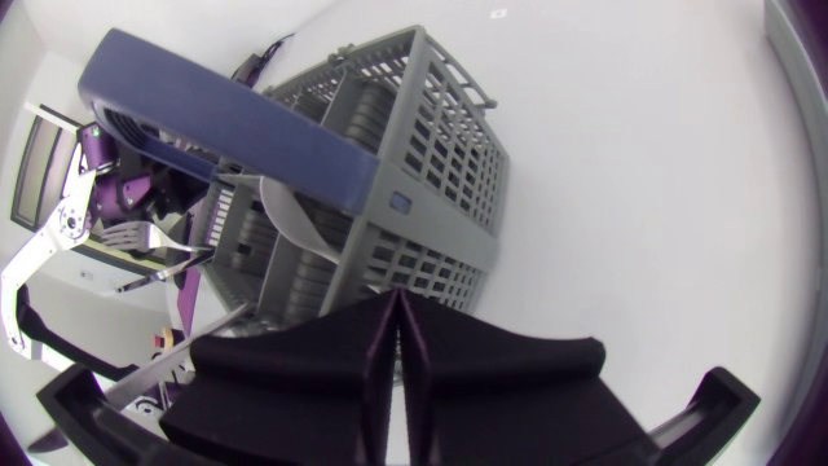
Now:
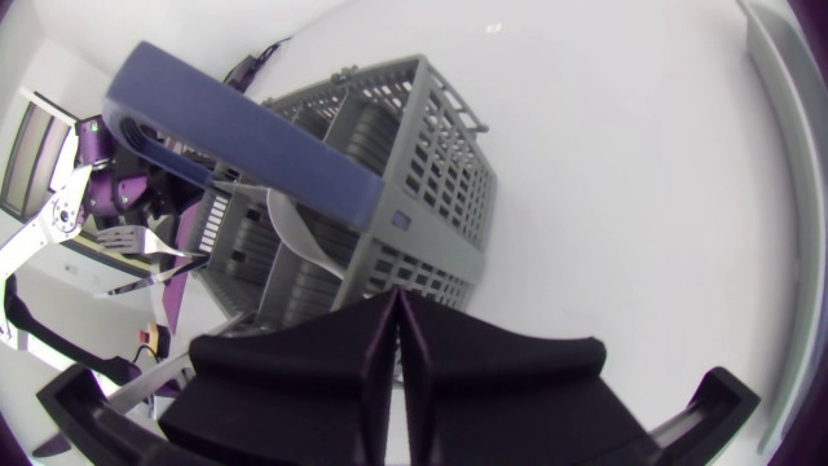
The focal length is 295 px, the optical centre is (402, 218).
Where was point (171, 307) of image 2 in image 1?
[186, 309]
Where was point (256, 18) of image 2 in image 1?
[258, 16]
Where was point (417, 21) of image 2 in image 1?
[419, 8]
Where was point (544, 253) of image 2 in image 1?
[560, 239]
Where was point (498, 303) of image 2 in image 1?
[514, 294]
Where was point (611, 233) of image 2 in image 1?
[629, 217]
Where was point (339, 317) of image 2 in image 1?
on the gripper
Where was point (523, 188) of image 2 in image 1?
[536, 172]
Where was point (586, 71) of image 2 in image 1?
[595, 49]
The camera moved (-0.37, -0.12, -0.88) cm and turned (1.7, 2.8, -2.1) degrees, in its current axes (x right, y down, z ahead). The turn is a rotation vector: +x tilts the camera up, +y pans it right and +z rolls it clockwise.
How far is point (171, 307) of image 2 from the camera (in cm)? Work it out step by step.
Same point in image 1: (186, 309)
Lens distortion: too large to triangulate
Estimated depth ≈ 56.8 cm
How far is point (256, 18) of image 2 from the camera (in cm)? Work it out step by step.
Same point in image 1: (258, 16)
Lens distortion: too large to triangulate
Estimated depth ≈ 68.9 cm
